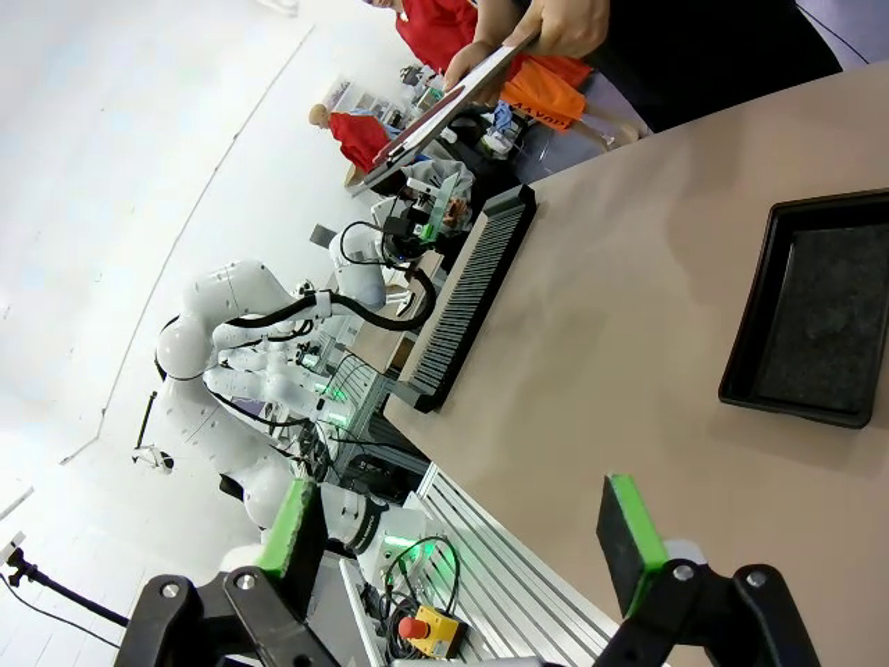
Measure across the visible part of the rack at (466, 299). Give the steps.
Physical size ≈ 47.9 cm
Edge pixels: (413, 406), (520, 186)
Apparent size = √((520 − 413)² + (406 − 186)²) = 245 px
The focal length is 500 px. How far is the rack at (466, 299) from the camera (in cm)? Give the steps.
Distance = focal length × physical size ÷ apparent size = 500 × 47.9 ÷ 245 = 97.8 cm
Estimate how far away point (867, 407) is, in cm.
23.6
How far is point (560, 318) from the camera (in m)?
0.687
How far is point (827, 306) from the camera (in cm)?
30.6
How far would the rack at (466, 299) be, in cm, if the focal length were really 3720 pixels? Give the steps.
Distance = focal length × physical size ÷ apparent size = 3720 × 47.9 ÷ 245 = 727.3 cm
